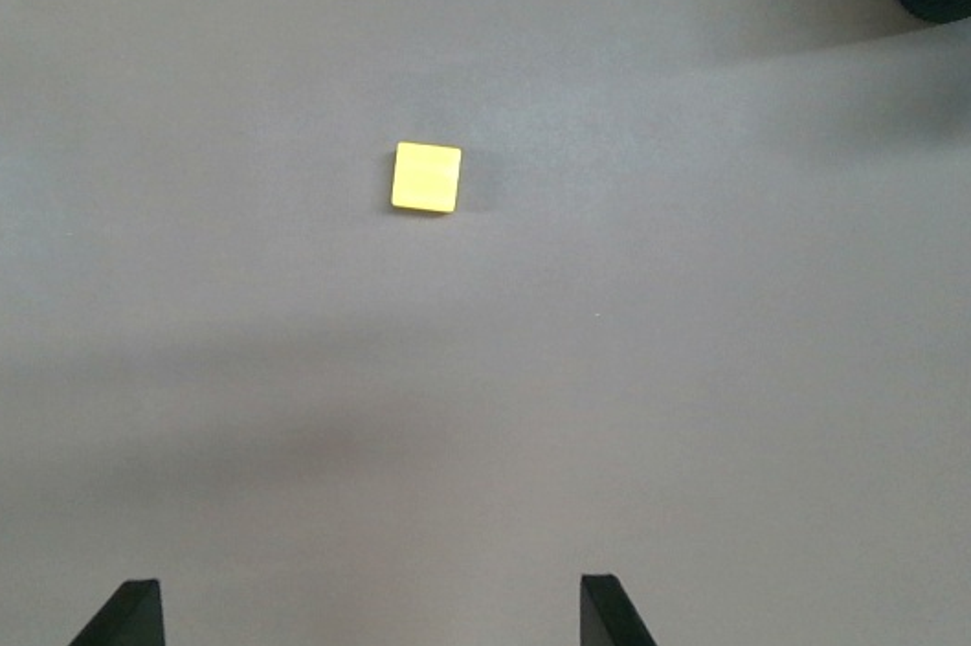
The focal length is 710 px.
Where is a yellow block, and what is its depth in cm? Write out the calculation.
Location: (424, 167)
Opposite edges: (422, 210), (430, 146)
Size in pixels = √((430 - 422)² + (210 - 146)²) = 64 px
Actual size ≈ 4.9 cm
Distance = focal length × actual size / size in pixels = 710 × 4.9 / 64 = 54.4 cm
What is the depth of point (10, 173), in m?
0.595
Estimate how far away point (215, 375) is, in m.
0.621
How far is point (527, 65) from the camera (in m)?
0.579
